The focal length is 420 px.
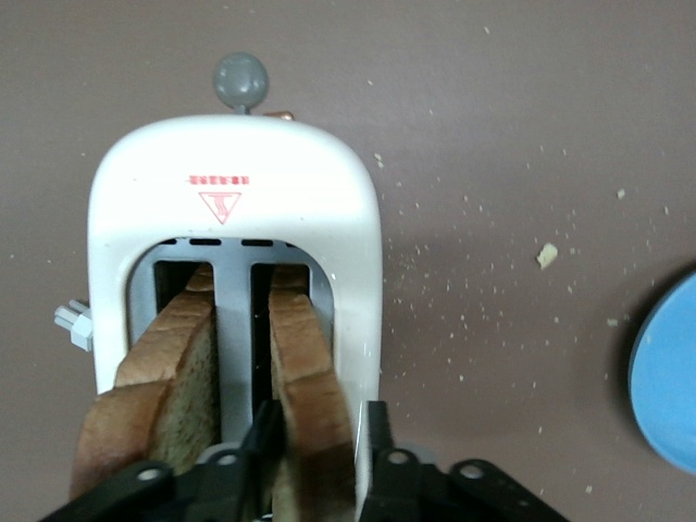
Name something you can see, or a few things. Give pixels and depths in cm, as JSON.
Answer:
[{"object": "toaster", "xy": [234, 228], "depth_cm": 17.3}]

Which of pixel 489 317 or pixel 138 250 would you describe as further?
pixel 489 317

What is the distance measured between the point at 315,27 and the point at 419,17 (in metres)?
0.08

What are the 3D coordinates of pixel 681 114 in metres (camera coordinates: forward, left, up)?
(0.322, -0.254, 0.116)

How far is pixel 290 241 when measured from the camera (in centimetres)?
17.4

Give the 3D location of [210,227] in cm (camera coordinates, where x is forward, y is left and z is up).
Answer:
(17.2, 5.8, 1.6)

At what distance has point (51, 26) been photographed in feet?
0.99

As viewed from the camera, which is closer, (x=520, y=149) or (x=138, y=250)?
(x=138, y=250)

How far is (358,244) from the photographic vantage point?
0.18m

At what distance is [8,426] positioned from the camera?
362 mm

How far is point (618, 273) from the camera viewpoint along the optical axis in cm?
34.5

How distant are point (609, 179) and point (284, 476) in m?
0.33

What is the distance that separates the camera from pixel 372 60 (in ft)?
1.02

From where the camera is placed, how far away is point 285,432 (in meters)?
0.14

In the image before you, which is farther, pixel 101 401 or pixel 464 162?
pixel 464 162

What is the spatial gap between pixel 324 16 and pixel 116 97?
166mm

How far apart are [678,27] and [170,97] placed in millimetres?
380

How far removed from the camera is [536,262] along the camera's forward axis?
0.34 meters
